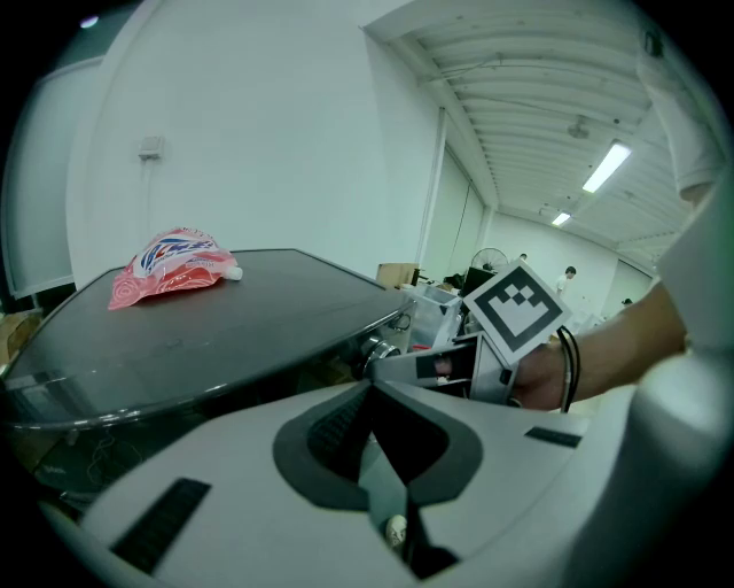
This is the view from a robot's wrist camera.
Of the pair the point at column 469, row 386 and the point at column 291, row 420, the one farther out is the point at column 469, row 386.
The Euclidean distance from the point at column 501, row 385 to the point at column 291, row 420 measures 13 cm.
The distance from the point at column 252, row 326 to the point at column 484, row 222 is 506 cm.
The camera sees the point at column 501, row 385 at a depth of 10 cm.
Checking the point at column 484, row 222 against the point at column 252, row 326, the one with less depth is the point at column 252, row 326.
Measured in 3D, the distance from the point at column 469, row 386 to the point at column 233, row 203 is 88 cm.
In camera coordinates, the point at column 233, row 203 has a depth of 55 cm.
